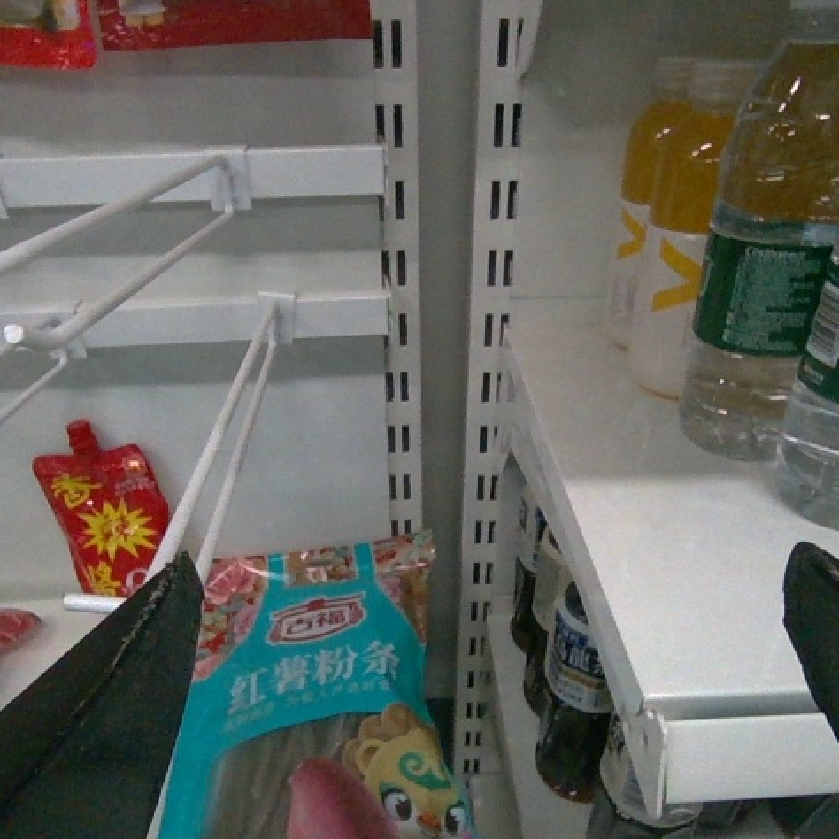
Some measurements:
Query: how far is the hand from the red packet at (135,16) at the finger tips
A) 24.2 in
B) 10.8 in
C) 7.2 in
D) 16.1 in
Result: D
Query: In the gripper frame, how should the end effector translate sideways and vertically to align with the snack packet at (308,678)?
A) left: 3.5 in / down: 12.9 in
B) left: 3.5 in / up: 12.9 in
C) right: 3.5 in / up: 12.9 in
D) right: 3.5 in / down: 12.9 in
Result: A
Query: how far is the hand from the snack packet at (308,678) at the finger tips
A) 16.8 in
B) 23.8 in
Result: A
